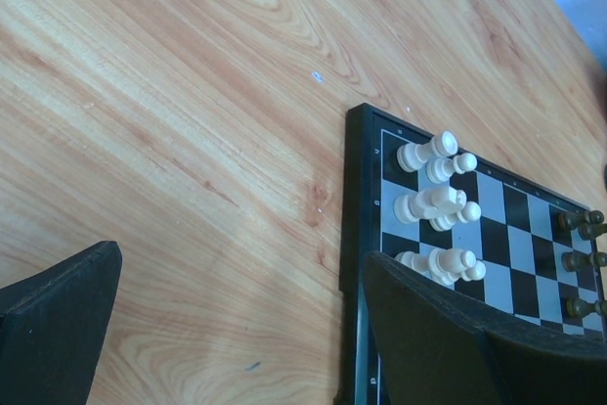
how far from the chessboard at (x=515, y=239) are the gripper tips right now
0.252 m

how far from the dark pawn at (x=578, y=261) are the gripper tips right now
0.336 m

